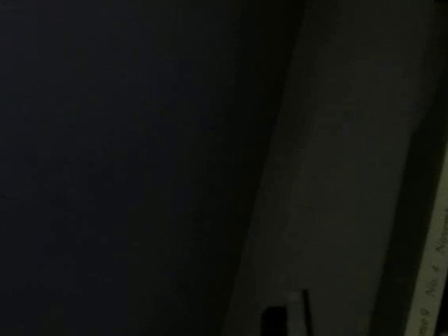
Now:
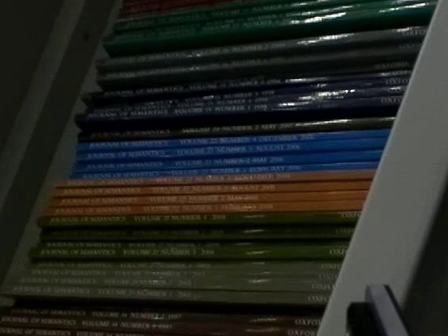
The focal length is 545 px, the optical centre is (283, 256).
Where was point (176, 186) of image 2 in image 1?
out of view
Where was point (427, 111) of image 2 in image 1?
out of view
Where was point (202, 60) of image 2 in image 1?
out of view
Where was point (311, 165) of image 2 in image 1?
out of view
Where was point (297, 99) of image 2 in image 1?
out of view
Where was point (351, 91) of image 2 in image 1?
out of view
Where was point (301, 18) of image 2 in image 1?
out of view
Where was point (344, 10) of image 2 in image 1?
out of view
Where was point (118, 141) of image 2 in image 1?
out of view
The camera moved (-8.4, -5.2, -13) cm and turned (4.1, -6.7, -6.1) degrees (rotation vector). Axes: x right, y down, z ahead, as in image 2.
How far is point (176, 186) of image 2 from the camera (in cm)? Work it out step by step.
Same point in image 1: out of view, so can't triangulate
Estimated depth ≈ 35.7 cm
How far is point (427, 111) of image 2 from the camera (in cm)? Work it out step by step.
Same point in image 1: out of view, so can't triangulate
Estimated depth ≈ 19.1 cm
